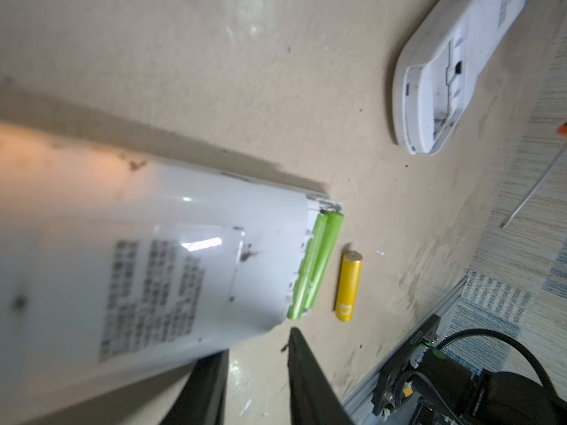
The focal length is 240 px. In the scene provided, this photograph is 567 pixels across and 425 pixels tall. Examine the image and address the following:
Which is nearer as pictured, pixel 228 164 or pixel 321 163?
pixel 228 164

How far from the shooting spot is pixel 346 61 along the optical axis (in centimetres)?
9.6

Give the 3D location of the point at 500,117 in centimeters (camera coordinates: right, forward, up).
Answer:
(25.6, 31.3, 10.6)

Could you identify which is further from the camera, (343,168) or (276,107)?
(343,168)

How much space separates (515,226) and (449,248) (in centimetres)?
29.6

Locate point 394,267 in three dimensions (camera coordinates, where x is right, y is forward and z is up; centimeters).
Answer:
(9.3, 21.7, -4.4)

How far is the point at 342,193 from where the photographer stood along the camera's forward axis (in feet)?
0.406

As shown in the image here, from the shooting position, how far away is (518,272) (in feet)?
1.750

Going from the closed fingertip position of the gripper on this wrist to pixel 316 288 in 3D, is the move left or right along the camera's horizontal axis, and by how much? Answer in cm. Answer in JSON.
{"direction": "right", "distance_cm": 2.5}

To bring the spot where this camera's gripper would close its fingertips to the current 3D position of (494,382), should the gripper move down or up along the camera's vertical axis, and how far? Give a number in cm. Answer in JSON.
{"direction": "down", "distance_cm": 13.0}

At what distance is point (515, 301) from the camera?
0.542m

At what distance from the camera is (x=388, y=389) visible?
0.316 metres

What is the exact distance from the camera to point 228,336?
0.241 ft

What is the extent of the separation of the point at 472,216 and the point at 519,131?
18.1cm

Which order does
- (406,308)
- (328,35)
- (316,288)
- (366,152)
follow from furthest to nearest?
(406,308), (366,152), (316,288), (328,35)

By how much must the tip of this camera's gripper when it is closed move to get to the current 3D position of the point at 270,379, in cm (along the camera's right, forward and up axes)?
(0.4, 3.8, -3.8)

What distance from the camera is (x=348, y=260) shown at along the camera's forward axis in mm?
142

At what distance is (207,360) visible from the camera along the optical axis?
0.245 feet

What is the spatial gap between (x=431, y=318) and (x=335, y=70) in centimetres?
44.7

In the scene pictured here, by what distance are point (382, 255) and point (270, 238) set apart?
0.463ft

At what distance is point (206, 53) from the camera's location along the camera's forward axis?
0.192 feet

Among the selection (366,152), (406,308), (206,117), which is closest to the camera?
(206,117)

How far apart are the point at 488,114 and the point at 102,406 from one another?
368 mm

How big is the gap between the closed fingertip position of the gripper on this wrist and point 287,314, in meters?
0.016

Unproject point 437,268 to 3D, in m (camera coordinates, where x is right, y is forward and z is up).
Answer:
(0.199, 0.339, -0.069)

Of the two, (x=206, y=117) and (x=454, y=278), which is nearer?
(x=206, y=117)

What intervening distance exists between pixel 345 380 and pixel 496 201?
1.695ft
